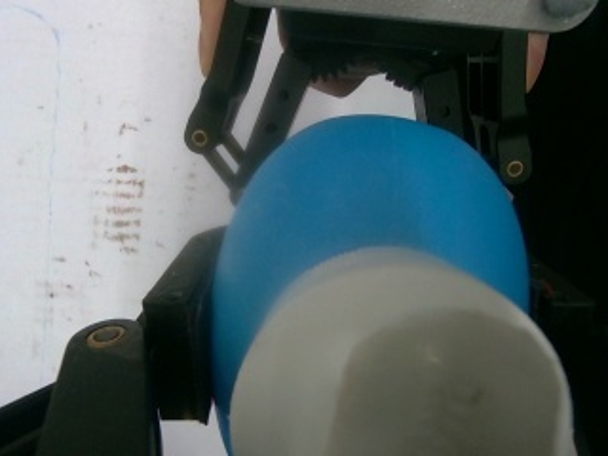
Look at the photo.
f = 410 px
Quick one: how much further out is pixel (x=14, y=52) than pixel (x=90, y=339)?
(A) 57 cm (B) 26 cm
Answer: (B)
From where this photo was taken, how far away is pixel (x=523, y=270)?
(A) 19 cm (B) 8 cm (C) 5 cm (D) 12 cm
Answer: (B)
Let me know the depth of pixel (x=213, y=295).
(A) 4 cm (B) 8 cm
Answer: (B)
